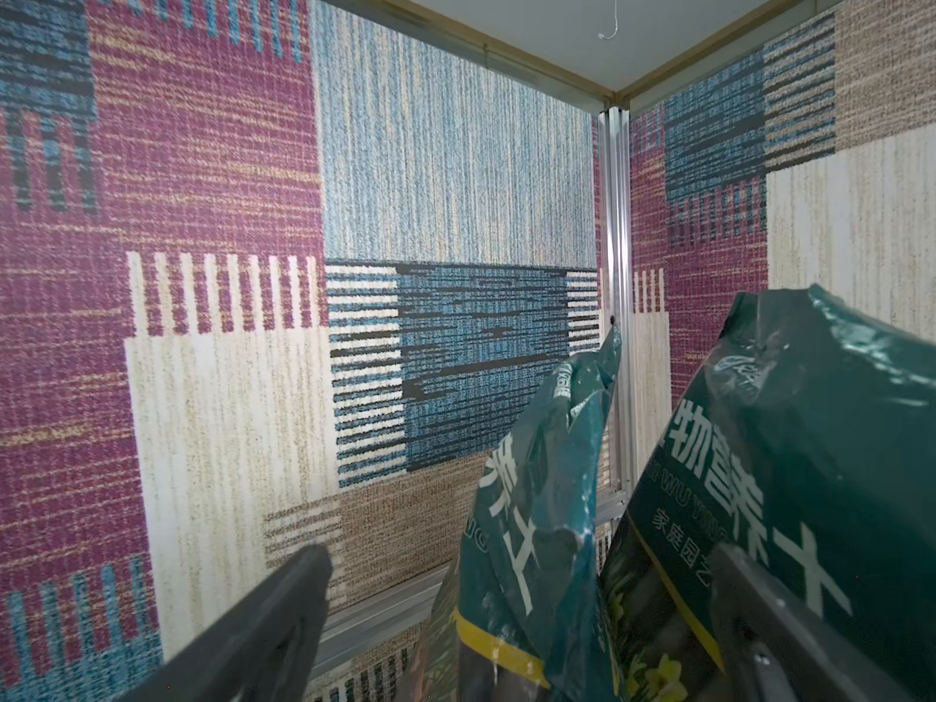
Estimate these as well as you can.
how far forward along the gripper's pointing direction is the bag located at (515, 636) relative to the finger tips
37 millimeters forward.
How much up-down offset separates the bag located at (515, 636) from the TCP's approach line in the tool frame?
Nudge it 91 millimeters down.
